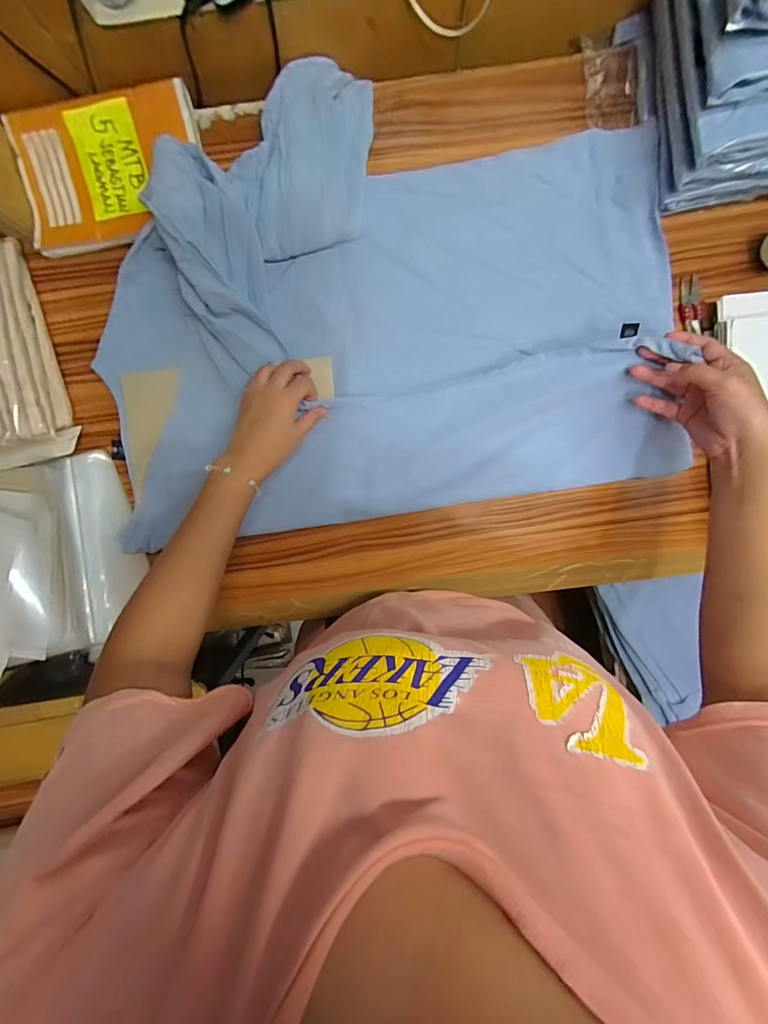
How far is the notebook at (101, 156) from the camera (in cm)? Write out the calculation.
Endpoints: (21, 180), (200, 141)
Actual size ~ 20.5 cm
Size in pixels = sqrt((200 - 21)**2 + (180 - 141)**2) = 183 px
Focal length ~ 390 px
Distance from the camera = focal length * actual size / size in pixels = 390 * 20.5 / 183 = 43.7 cm
